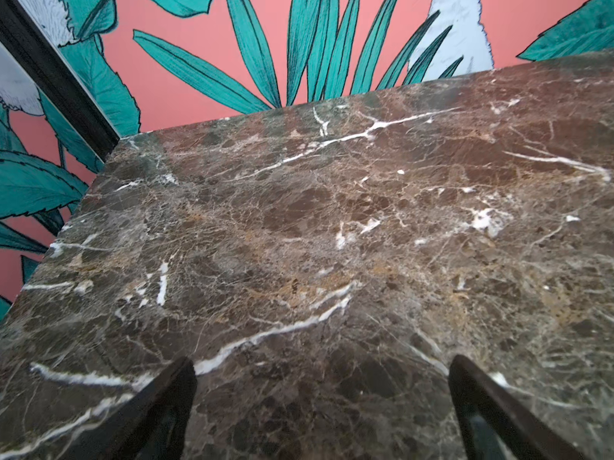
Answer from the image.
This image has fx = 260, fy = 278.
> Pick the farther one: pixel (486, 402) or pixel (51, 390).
Pixel (51, 390)
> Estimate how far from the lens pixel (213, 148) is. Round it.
About 33 centimeters
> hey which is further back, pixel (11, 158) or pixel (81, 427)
Pixel (11, 158)
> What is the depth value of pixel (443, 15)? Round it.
About 34 centimeters
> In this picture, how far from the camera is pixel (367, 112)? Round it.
About 33 centimeters
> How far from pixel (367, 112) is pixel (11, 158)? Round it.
About 41 centimeters
